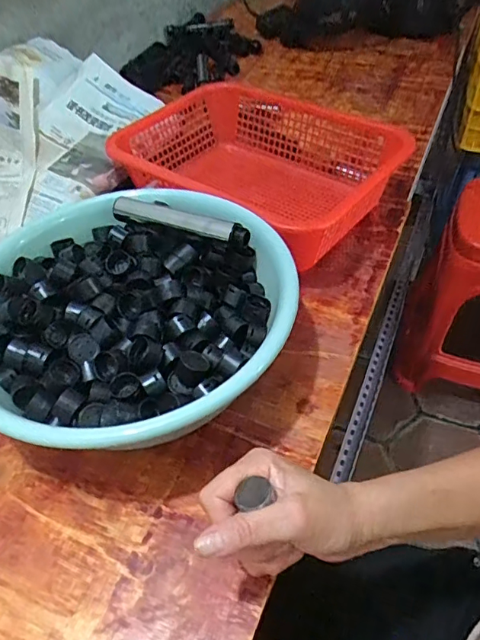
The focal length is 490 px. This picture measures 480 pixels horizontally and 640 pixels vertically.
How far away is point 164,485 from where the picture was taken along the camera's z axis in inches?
16.27

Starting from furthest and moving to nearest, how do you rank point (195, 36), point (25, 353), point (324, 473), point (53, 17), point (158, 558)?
point (324, 473) → point (195, 36) → point (53, 17) → point (25, 353) → point (158, 558)

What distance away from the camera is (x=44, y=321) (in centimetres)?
44.6

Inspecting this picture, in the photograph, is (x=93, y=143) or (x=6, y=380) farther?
(x=93, y=143)

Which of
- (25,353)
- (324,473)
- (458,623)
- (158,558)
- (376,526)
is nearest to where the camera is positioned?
(376,526)

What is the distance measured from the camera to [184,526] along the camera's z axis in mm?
390

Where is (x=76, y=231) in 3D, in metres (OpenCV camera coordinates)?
(-0.173, -0.094, 0.522)

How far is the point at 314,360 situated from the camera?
1.617 ft

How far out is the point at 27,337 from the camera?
0.44m

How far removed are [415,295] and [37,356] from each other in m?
0.96

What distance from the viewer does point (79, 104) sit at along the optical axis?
27.05 inches

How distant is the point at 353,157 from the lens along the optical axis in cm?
65.6

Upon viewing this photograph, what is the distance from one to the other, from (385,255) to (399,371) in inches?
24.68

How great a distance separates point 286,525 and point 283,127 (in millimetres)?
576

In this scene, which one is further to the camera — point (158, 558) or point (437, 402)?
point (437, 402)

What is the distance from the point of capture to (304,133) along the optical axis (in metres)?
0.69

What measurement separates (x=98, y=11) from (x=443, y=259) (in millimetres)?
818

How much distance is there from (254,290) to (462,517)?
261 mm

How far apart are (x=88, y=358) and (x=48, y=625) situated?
7.73 inches

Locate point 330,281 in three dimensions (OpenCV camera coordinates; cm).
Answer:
(10.3, -4.4, 56.0)

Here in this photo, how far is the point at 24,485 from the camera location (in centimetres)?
41.8

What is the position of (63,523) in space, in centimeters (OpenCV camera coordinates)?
(-14.2, 16.4, 39.6)
